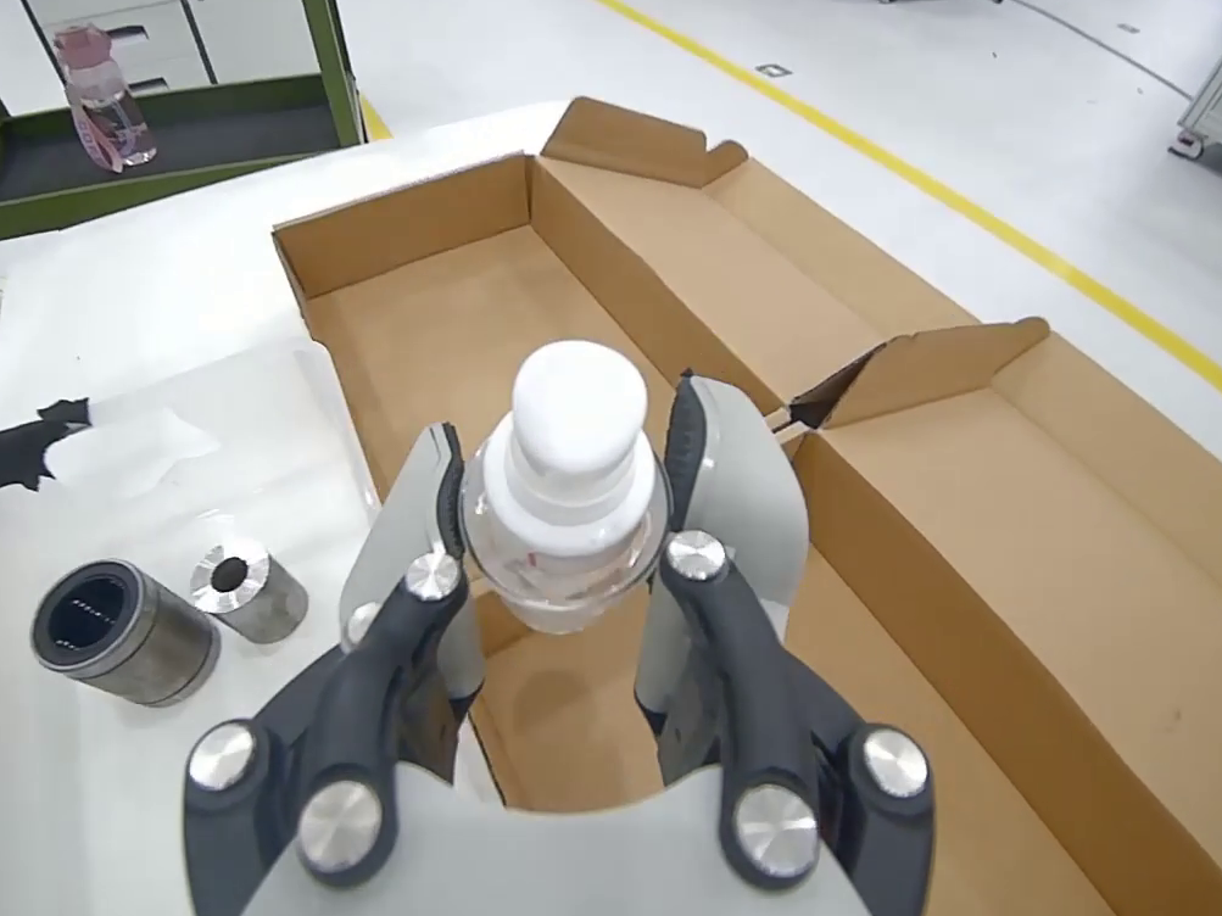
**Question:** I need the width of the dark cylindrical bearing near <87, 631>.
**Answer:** It's about 5.4 cm across.

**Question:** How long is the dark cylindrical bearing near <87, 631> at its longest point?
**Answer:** About 8.1 cm, I think.

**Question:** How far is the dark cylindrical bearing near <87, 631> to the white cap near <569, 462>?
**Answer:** Estimated: 31.3 cm.

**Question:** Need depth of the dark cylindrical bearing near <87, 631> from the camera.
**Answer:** 26.7 cm.

